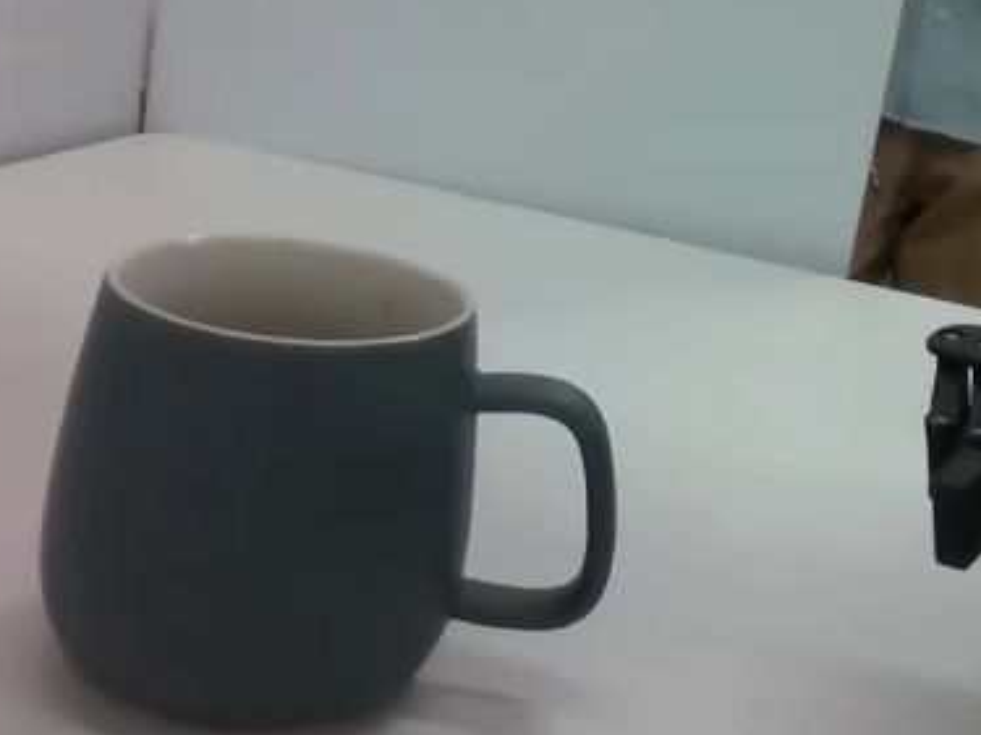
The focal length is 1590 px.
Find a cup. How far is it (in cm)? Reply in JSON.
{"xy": [257, 487], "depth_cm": 34.4}
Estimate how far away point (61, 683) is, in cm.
36.7
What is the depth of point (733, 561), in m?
0.49
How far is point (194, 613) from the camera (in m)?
0.35
